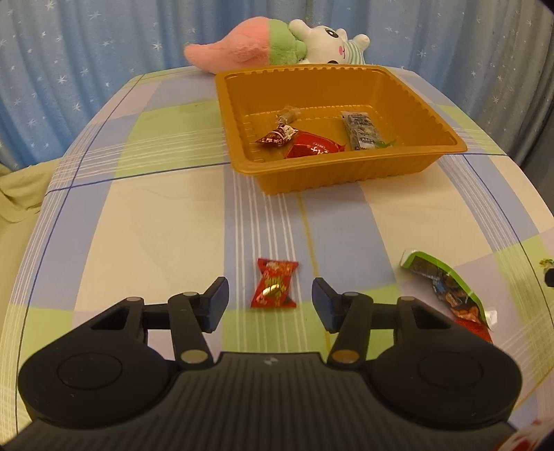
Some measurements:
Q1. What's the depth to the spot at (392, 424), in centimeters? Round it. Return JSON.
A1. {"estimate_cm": 4}

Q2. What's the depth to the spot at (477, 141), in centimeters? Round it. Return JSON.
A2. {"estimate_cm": 36}

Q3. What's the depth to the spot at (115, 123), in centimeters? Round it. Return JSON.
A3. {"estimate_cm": 38}

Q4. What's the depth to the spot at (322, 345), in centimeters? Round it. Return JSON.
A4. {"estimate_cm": 17}

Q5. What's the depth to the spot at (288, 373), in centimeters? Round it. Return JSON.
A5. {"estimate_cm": 5}

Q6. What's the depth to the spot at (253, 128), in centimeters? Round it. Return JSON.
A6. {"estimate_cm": 34}

